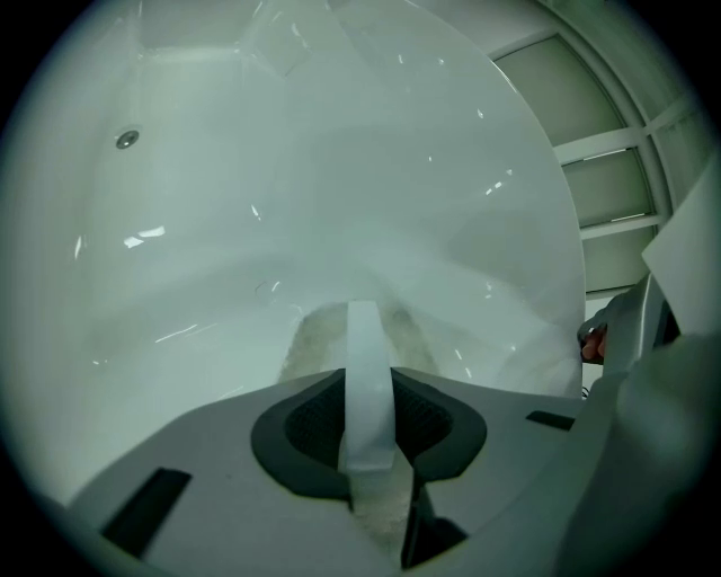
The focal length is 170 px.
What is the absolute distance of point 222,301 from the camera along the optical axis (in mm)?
267

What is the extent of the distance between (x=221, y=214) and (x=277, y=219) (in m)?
0.12

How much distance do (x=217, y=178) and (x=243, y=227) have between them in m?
0.14

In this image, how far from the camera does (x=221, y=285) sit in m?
0.27

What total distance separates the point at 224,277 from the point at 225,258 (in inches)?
1.50

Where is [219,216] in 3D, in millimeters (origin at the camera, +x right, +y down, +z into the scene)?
(-291, -146, 275)

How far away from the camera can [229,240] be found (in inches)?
11.22

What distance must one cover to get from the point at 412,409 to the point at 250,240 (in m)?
0.37

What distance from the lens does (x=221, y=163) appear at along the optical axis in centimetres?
26.7

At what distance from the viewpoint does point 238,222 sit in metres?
0.29

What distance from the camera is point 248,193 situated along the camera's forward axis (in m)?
0.30

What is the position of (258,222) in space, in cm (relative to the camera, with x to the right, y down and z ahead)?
(-21.2, -13.6, 30.9)

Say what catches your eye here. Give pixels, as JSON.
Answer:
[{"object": "cloth", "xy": [314, 339]}, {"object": "drain fitting", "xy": [127, 138]}]

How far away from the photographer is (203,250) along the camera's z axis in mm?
257

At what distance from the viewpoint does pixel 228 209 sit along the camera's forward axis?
0.933ft
